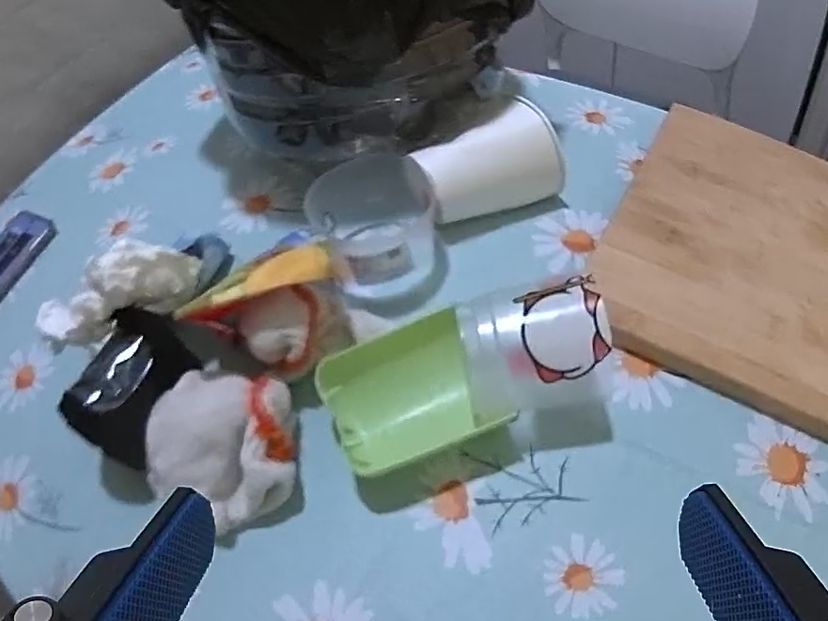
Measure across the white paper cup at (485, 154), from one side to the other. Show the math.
Real size: about 6.6 cm
Opposite edges: (473, 117), (504, 210)
Size in the image = sqrt((504 - 473)^2 + (210 - 117)^2) = 98 px
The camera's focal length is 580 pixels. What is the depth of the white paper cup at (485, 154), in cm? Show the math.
Distance from the camera = focal length * real size / size in the image = 580 * 6.6 / 98 = 39.1 cm
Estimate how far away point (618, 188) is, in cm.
40.6
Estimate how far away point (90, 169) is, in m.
0.50
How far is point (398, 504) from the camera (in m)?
0.29
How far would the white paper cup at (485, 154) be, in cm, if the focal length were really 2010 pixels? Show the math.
Distance from the camera = focal length * real size / size in the image = 2010 * 6.6 / 98 = 135.4 cm
